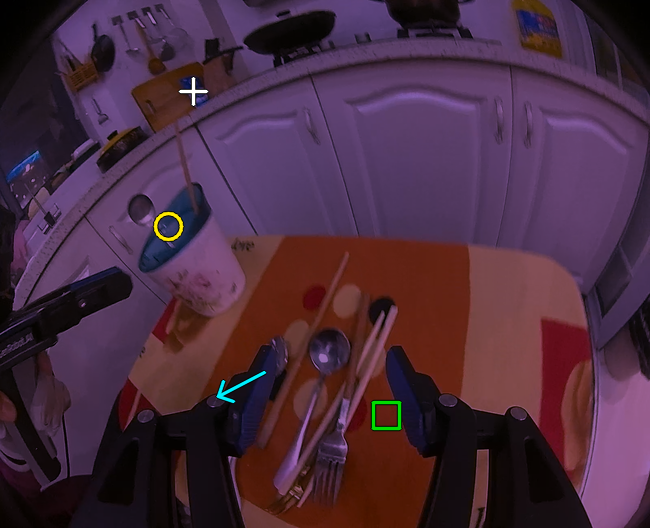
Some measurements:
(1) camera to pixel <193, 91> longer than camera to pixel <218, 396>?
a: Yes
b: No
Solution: a: Yes
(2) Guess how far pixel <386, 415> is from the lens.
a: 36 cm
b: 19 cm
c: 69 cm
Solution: b: 19 cm
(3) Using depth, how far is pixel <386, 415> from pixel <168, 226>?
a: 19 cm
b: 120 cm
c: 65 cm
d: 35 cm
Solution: d: 35 cm
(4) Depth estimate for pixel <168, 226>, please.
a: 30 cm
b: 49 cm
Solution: a: 30 cm
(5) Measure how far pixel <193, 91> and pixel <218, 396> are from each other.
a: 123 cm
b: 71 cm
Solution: a: 123 cm
